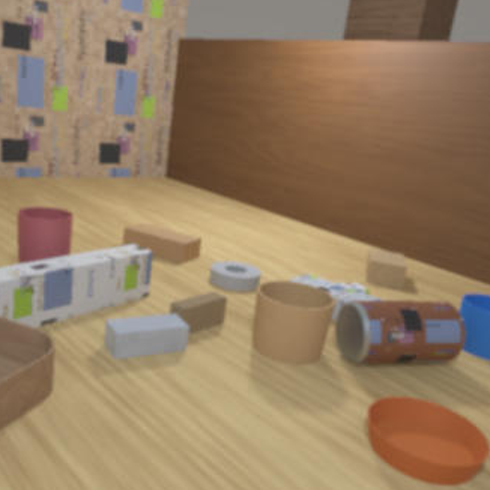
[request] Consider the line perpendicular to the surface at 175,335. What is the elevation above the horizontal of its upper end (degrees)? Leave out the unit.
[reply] 1
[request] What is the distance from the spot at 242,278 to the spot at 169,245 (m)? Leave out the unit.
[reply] 0.151
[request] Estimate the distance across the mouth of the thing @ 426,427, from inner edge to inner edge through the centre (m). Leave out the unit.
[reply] 0.090
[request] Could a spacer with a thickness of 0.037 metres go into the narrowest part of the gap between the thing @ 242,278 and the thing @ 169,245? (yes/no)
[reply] yes
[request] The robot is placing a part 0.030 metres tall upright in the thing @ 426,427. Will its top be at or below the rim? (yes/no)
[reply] no
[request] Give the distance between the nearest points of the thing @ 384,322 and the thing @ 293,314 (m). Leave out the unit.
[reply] 0.013
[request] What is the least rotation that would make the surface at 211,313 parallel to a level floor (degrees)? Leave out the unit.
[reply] 90
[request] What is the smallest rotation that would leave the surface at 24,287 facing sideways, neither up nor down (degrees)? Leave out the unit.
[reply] 0
